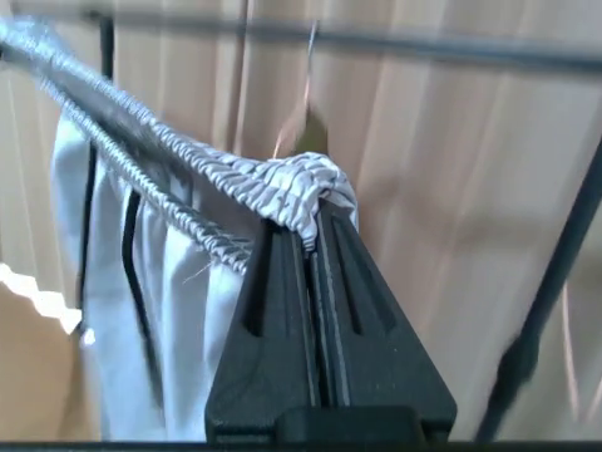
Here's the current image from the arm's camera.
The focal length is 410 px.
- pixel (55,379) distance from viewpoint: 48 in.
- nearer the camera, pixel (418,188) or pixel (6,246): Pixel (418,188).
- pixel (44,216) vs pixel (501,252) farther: Pixel (44,216).
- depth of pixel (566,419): 28 in.
